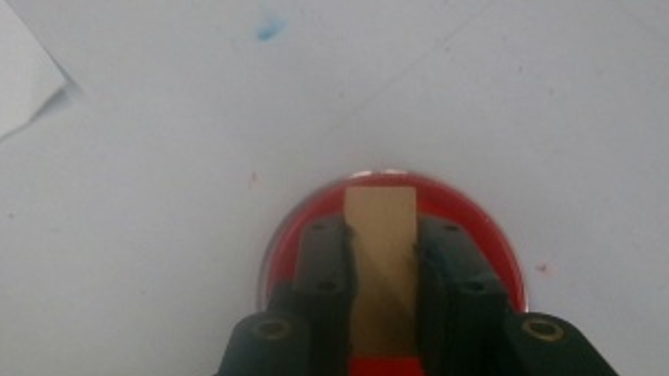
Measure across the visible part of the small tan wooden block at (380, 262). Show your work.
Actual size ≈ 3.5 cm
Edges: (380, 188), (380, 355)
Size in pixels = 355 - 188 = 167 px
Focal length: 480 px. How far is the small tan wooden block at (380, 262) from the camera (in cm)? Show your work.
Distance from the camera = focal length * actual size / size in pixels = 480 * 3.5 / 167 = 10.1 cm
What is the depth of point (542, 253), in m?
0.162
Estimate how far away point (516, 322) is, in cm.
7.4
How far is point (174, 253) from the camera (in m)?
0.152
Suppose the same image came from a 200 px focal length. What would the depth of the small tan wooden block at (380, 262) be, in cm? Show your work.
Distance from the camera = focal length * actual size / size in pixels = 200 * 3.5 / 167 = 4.2 cm
